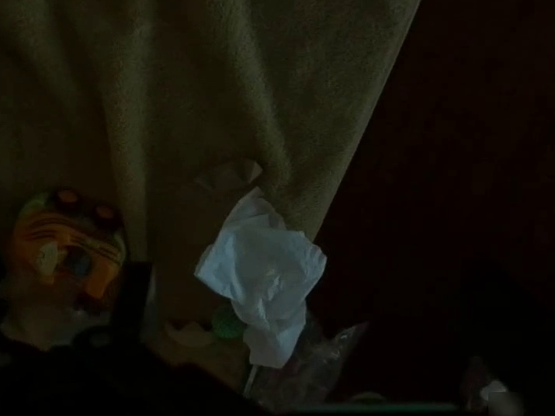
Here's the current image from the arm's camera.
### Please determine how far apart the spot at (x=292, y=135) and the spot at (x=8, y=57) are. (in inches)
10.7

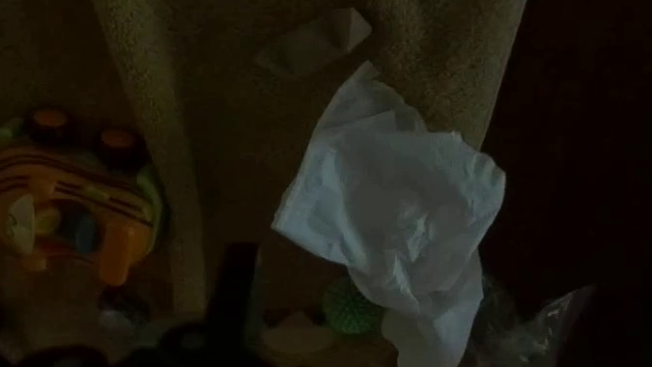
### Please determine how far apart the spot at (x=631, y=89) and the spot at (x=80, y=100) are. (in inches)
12.5

